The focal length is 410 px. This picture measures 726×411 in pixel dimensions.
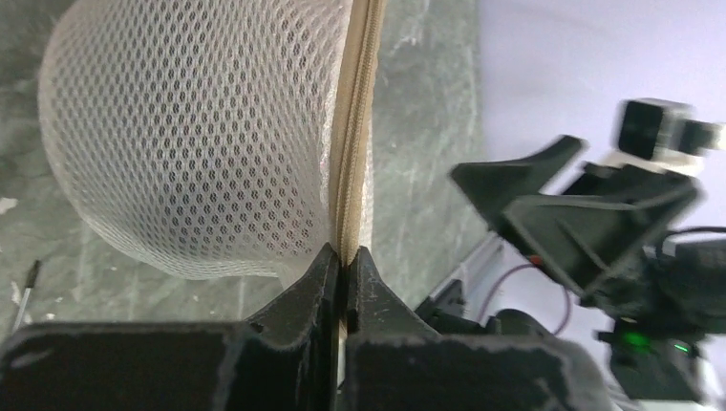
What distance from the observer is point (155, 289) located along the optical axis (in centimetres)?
25.3

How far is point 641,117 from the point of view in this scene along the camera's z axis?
0.308m

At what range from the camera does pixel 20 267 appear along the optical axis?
19.9 cm

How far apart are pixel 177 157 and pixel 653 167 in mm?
322

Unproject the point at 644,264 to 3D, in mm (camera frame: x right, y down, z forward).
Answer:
(204, 43, 294)

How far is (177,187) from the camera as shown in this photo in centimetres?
14.6

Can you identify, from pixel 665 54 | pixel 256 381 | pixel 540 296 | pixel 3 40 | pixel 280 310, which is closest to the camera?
pixel 256 381

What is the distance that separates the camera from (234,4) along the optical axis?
0.139m

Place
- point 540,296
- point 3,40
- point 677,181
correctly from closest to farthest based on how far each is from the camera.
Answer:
point 3,40
point 677,181
point 540,296

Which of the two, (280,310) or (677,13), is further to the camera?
(677,13)

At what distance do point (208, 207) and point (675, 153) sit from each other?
32.1 cm

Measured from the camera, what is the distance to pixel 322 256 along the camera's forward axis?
126 mm

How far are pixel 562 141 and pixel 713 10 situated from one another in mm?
347

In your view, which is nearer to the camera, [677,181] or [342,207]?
[342,207]

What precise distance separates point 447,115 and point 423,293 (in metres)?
0.237

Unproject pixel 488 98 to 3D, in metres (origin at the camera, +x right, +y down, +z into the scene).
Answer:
(0.208, -0.176, 0.680)

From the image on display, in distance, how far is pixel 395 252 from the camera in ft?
1.547

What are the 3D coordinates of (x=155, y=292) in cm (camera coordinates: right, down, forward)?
(-12.8, 5.3, 25.3)

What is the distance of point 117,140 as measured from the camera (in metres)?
0.145

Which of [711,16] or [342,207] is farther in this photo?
[711,16]

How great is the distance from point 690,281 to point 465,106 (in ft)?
1.218

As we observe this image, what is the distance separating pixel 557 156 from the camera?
31.5cm

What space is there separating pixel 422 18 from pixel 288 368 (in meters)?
0.497
